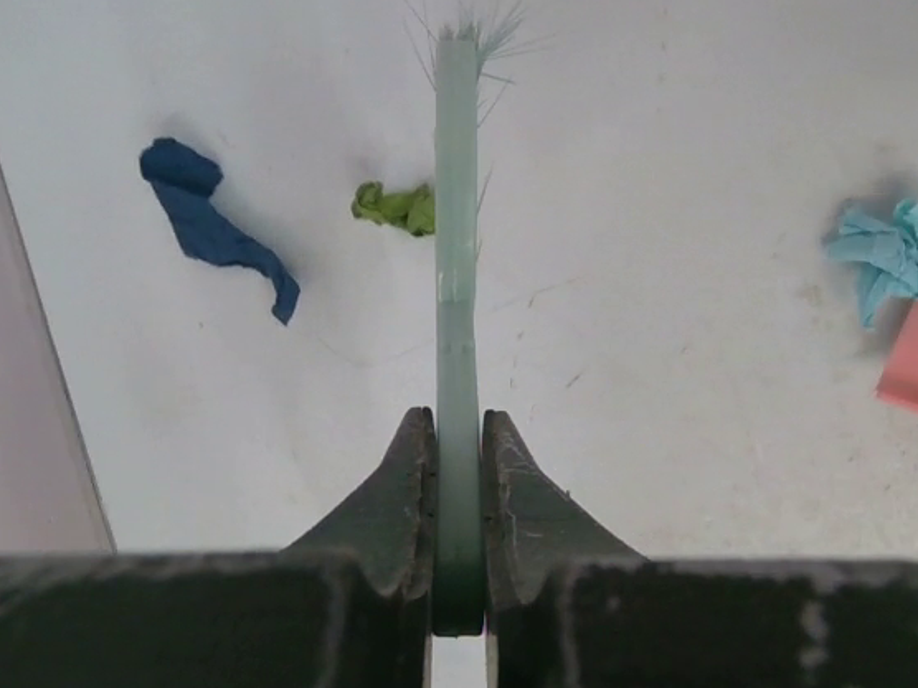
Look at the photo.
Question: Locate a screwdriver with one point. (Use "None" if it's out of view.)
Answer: None

